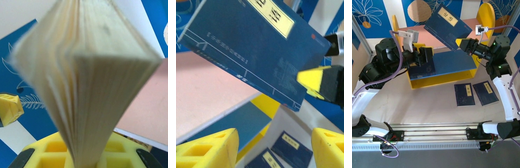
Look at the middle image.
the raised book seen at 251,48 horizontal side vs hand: Left.
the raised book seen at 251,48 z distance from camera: 16 centimetres.
